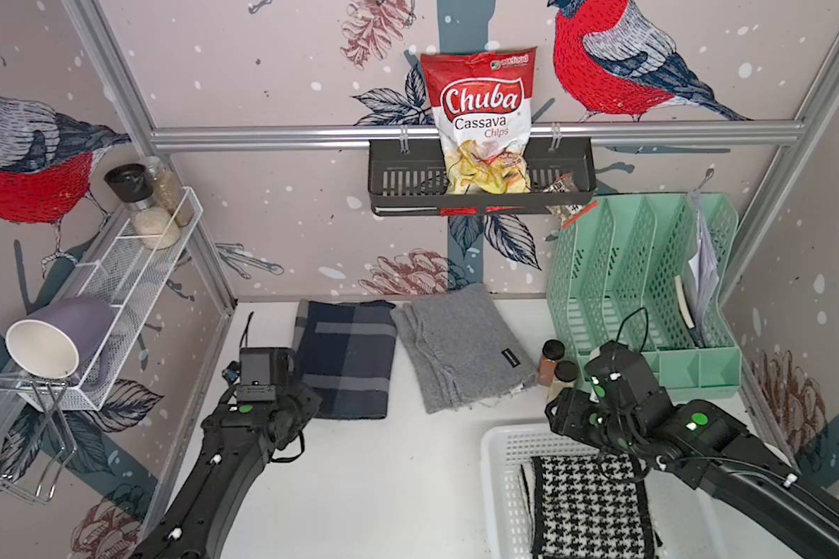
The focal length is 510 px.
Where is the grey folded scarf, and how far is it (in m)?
(459, 347), 1.088 m
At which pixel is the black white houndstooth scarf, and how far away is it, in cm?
(591, 512), 83.2 cm
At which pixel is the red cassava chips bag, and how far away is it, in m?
(481, 100), 0.818 m
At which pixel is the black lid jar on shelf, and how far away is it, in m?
(129, 181), 0.794 m
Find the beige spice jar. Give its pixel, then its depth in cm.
(564, 375), 97.0 cm
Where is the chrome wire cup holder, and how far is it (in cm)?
(15, 431), 68.4 cm
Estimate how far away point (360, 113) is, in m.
0.96
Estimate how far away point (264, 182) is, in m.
1.06
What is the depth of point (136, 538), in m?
0.92
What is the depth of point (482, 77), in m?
0.81
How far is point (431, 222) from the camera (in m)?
1.15
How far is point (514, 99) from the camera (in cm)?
83.1
